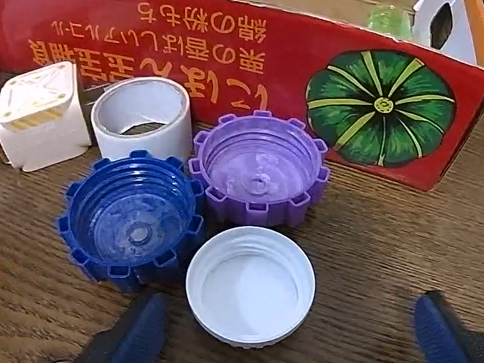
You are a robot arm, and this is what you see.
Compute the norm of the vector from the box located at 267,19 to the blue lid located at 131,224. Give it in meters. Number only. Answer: 0.092
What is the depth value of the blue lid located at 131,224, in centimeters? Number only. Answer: 13.4
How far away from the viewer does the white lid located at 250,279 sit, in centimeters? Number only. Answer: 11.6
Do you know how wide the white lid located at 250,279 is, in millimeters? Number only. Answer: 40
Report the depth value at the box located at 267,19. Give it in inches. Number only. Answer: 5.0
